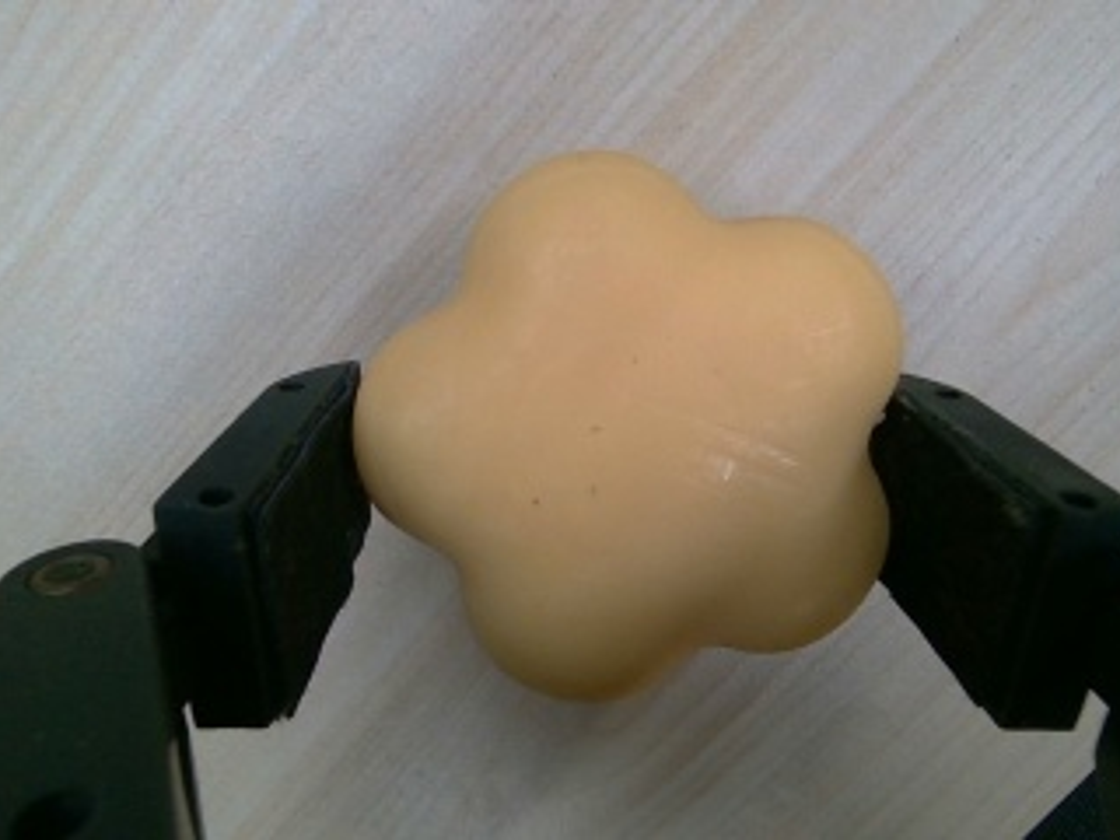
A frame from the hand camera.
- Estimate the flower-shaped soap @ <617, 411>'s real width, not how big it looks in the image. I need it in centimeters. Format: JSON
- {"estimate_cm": 5.9}
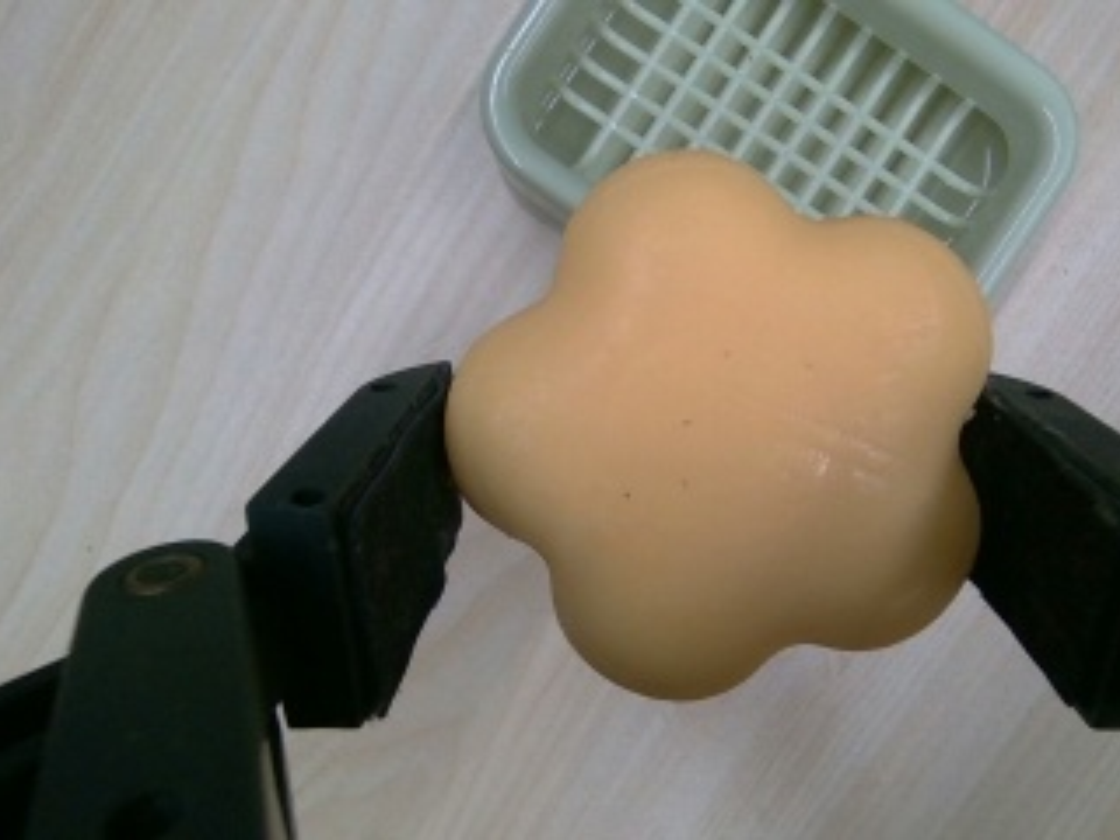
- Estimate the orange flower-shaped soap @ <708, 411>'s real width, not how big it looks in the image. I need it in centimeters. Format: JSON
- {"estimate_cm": 5.9}
